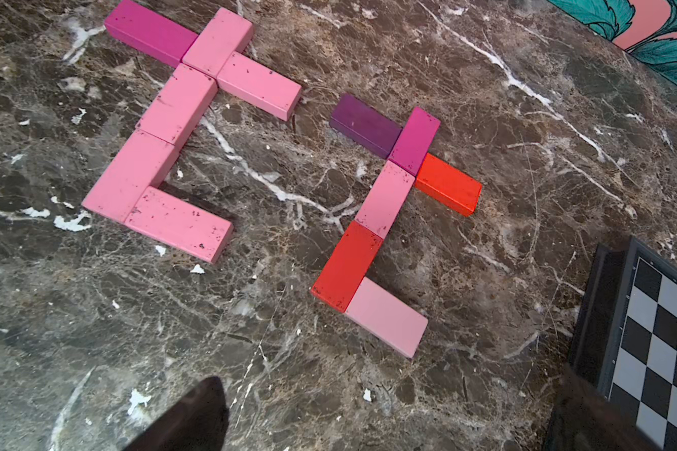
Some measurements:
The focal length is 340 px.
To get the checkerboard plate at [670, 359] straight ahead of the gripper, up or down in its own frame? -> down
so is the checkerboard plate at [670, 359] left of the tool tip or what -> no
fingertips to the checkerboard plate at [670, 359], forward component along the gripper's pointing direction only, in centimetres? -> 14.6
